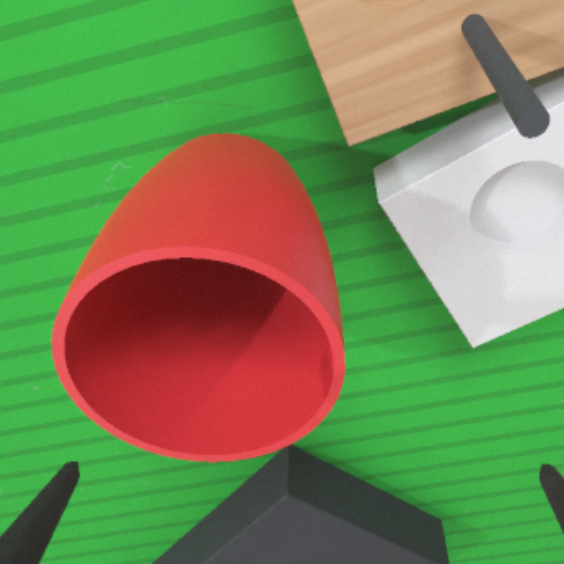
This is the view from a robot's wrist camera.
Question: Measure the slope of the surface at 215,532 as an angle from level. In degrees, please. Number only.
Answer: 90

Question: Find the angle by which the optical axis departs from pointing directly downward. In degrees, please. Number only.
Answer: 36

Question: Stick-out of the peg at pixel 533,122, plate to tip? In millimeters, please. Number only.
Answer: 64

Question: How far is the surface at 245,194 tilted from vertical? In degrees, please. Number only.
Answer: 4

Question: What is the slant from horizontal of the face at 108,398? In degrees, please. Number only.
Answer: 89

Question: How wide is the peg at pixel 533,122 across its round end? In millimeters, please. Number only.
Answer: 7

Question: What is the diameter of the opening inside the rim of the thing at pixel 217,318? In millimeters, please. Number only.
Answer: 72

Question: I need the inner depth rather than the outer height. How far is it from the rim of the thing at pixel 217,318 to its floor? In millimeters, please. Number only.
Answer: 86

